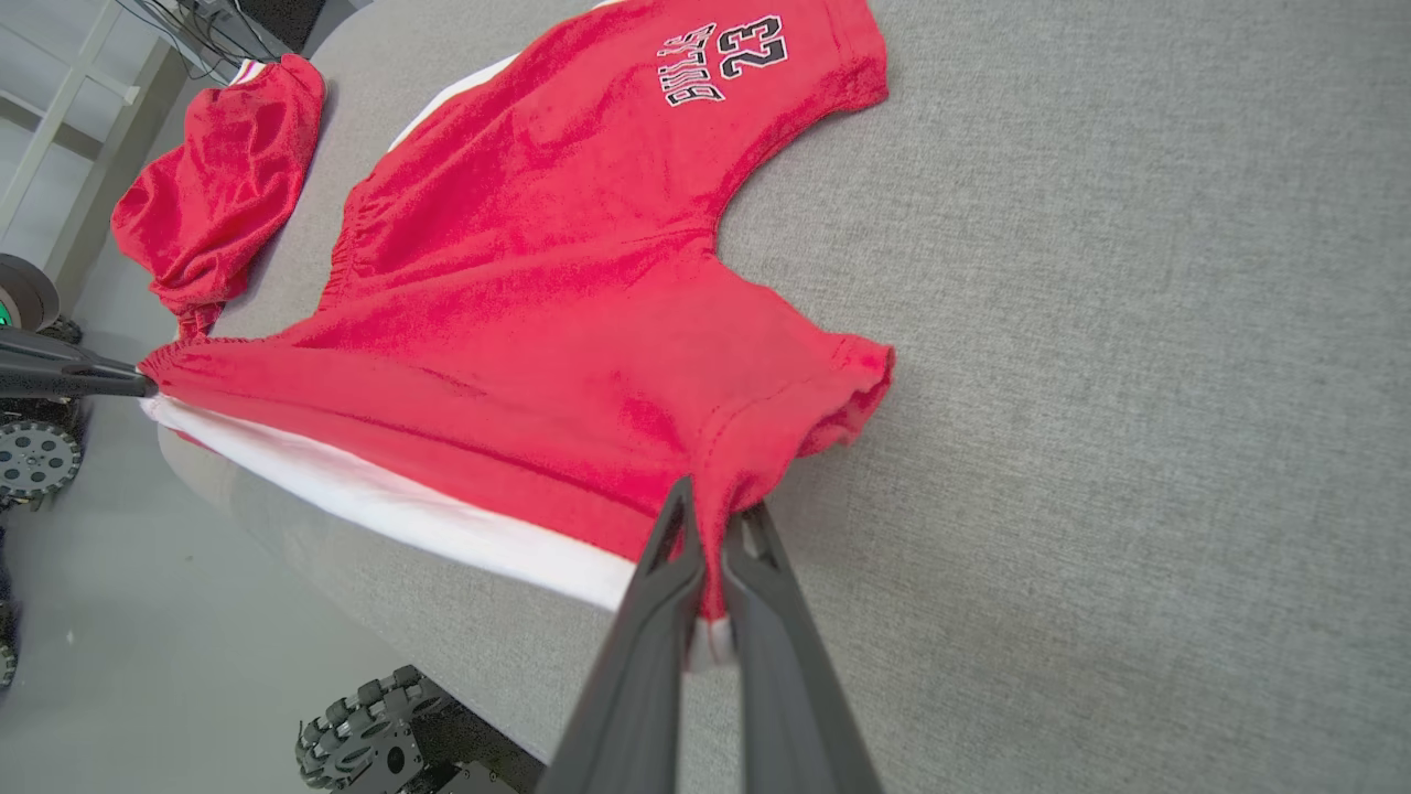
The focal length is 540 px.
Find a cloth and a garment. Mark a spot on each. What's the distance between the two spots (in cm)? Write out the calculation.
Cloth: pixel (207, 202), depth ≈ 41.5 cm
Garment: pixel (536, 360), depth ≈ 23.2 cm
Difference in the image plane ≈ 35.8 cm
Depth difference = 41.5 - 23.2 = 18.3 cm
Straight-line distance = √(difference in the image plane² + depth difference²) = √(35.8² + 18.3²) = 40.2 cm
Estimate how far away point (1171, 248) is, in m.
0.17
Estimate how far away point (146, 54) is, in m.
1.51
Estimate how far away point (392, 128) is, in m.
0.38
